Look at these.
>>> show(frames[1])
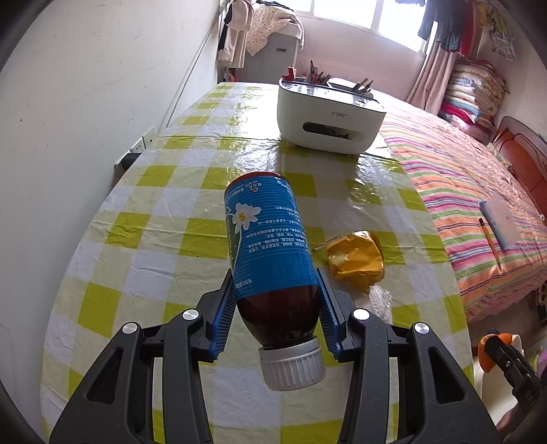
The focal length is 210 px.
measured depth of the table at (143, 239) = 223 millimetres
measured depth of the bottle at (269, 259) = 91 millimetres
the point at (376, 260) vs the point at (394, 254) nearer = the point at (376, 260)
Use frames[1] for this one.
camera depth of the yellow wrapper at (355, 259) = 196 millimetres
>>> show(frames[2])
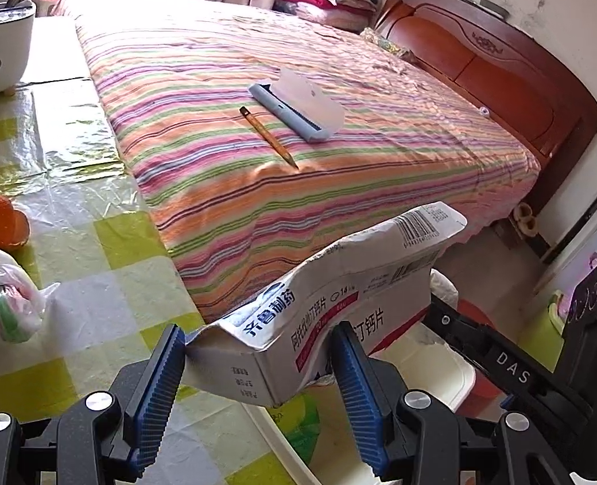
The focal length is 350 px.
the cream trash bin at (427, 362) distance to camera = 346 millimetres
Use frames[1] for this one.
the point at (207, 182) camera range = 301 millimetres
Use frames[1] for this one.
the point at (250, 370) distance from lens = 151 millimetres
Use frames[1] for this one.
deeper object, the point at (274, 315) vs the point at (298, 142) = the point at (298, 142)
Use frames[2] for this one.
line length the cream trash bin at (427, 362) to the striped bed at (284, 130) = 361 millimetres
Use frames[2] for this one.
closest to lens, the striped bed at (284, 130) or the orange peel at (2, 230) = the orange peel
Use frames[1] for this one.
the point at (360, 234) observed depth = 219 millimetres
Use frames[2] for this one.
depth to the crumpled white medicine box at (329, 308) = 124 millimetres
